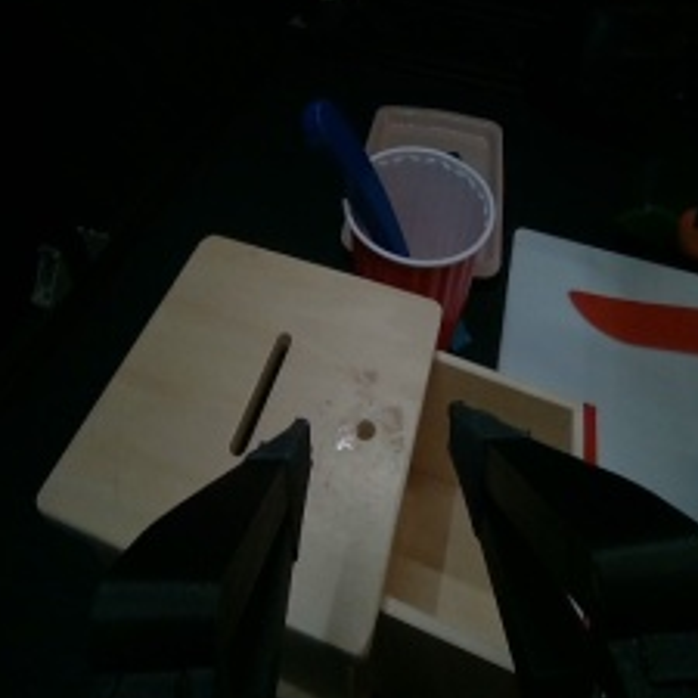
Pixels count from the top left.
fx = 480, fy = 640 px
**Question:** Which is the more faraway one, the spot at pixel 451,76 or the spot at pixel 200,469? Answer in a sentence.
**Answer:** The spot at pixel 451,76 lies farther out.

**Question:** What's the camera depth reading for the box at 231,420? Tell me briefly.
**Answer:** Roughly 20.7 cm from the viewpoint.

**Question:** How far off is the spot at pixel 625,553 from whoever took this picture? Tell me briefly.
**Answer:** 7.0 cm.

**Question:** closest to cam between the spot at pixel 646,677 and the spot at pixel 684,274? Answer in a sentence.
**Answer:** The closer one is the spot at pixel 646,677.

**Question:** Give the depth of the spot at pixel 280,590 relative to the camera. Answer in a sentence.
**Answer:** The spot at pixel 280,590 sits about 11.2 cm away.

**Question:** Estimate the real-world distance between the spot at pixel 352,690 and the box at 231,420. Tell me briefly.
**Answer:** Somewhere around 10.4 cm.

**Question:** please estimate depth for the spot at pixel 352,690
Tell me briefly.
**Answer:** Depth: 20.9 cm.

